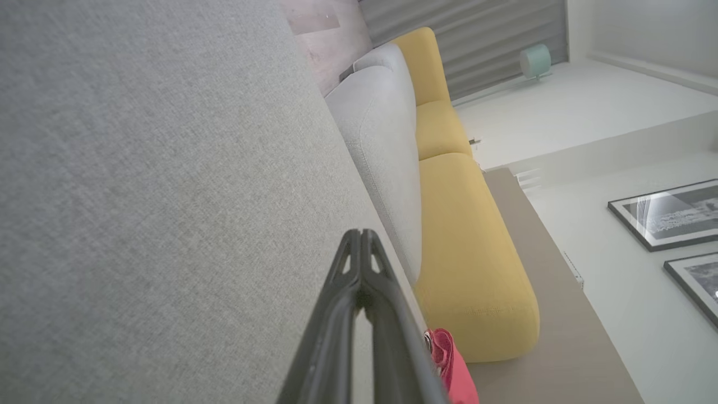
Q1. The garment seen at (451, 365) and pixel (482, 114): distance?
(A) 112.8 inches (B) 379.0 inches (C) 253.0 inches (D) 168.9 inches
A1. (A) 112.8 inches

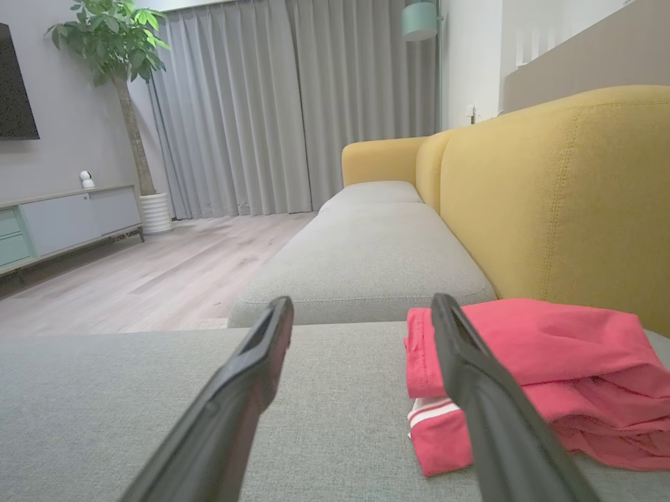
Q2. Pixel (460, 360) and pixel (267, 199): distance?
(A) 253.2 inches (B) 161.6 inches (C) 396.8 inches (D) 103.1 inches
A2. (B) 161.6 inches

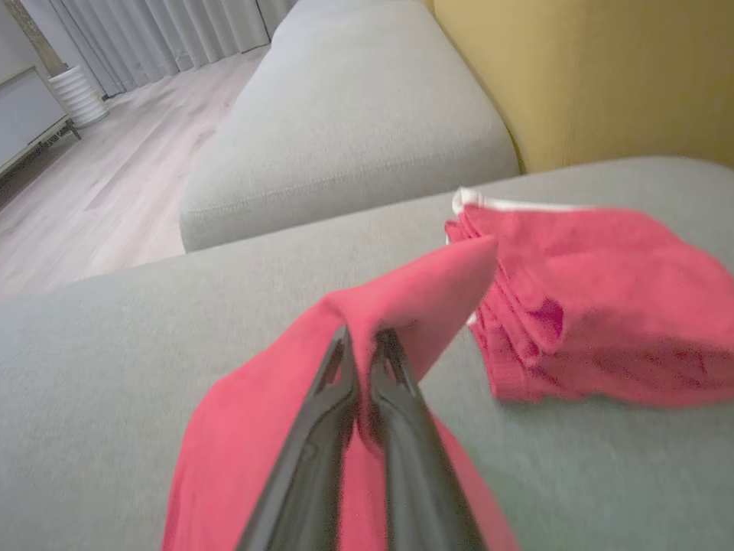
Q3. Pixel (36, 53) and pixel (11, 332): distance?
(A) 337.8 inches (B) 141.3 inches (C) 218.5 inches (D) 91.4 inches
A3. (B) 141.3 inches

